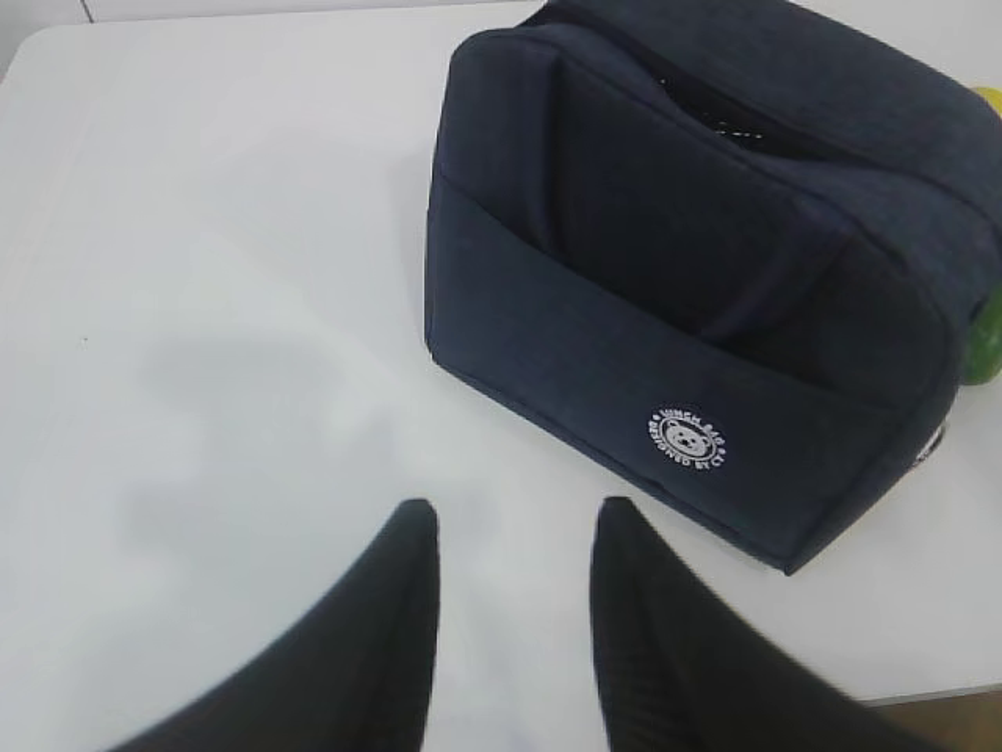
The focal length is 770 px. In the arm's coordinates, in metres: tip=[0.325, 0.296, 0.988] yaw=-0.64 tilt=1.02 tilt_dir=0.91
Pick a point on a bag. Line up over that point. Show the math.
Bag: at (705, 267)
Going straight down, the gripper lands at: (496, 747)
Error right in the picture ≈ 0.044 m
Error up in the picture ≈ 0.079 m
Picture right, in the arm's axes = (cos(yaw), sin(yaw)) = (cos(-0.64), sin(-0.64)) = (0.802, -0.597)
Picture up, in the arm's axes = (-sin(yaw), cos(yaw)) = (0.597, 0.802)
Move = error right × picture right + error up × picture up = 0.044 × (0.802, -0.597) + 0.079 × (0.597, 0.802) = (0.082, 0.037) m
Target = tip + move = (0.325, 0.296) + (0.082, 0.037) = (0.407, 0.333) m
Length of the move = √(0.082² + 0.037²) = 0.090 m
Lined up to begin with (within 0.02 m)? 0.090 ≥ 0.02, so no
